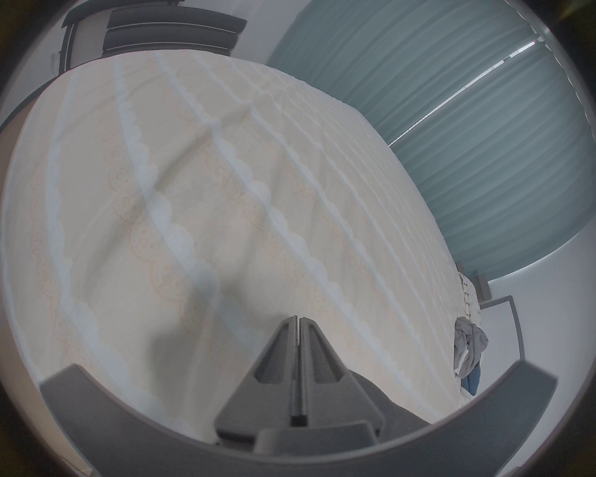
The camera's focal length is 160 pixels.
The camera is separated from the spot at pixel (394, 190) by 40.5cm.
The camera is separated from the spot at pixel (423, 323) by 23.6cm.
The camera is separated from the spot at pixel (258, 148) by 15.7cm.
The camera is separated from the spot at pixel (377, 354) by 14.5cm.
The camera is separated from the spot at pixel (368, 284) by 17.7cm.
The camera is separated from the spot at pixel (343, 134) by 35.3cm.
